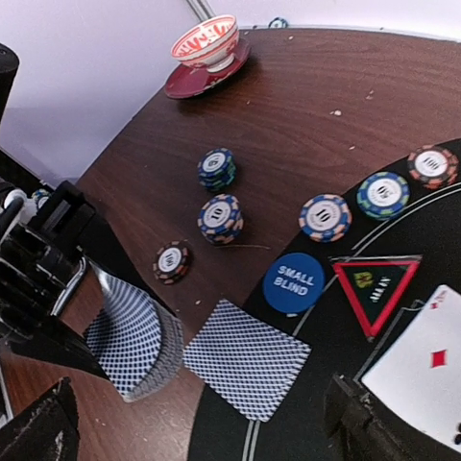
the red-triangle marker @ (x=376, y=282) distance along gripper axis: 107 millimetres
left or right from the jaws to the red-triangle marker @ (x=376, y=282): Right
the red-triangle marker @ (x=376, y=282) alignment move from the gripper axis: Right 122 millimetres; down 28 millimetres
